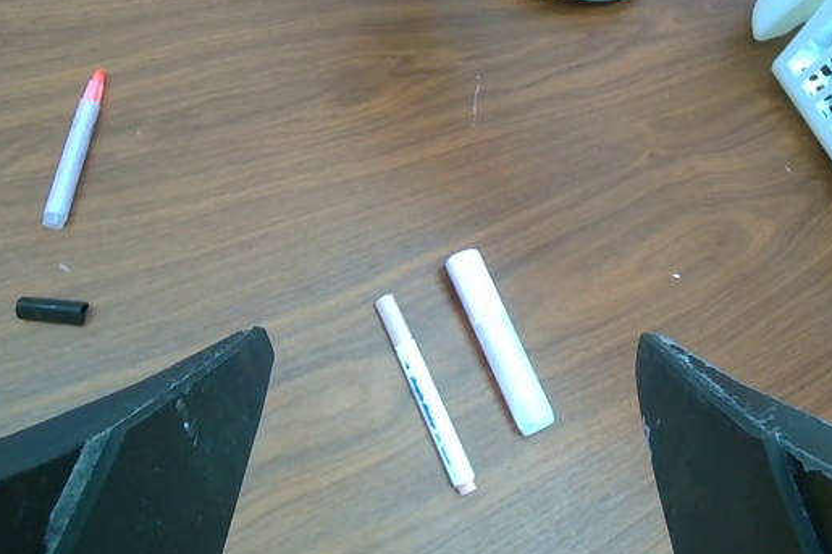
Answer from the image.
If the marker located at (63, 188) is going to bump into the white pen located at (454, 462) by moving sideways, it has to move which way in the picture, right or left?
right
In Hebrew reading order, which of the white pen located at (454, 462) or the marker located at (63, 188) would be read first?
the white pen
